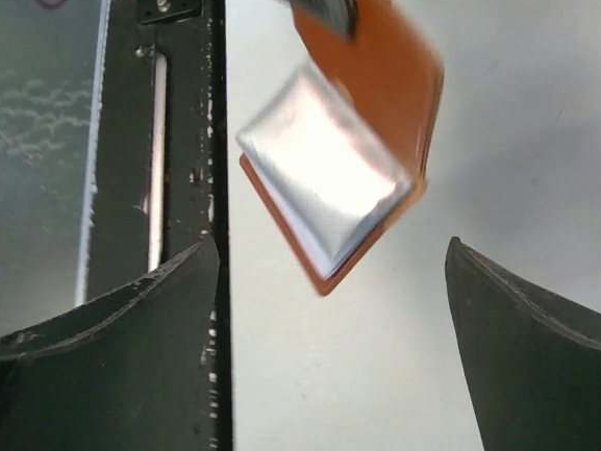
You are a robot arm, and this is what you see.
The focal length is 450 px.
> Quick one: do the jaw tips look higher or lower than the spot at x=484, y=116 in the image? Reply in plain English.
In the image, the jaw tips appear lower than the spot at x=484, y=116.
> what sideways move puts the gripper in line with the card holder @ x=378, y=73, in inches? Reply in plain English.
The side offset from the fingertips to the card holder @ x=378, y=73 works out to 0.7 inches right.
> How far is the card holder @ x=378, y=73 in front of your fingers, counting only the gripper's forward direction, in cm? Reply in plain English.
The along-axis distance from the fingertips to the card holder @ x=378, y=73 works out to 6.5 centimeters.
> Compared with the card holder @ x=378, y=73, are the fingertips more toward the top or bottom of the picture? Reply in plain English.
The fingertips are nearer the bottom of the picture than the card holder @ x=378, y=73.
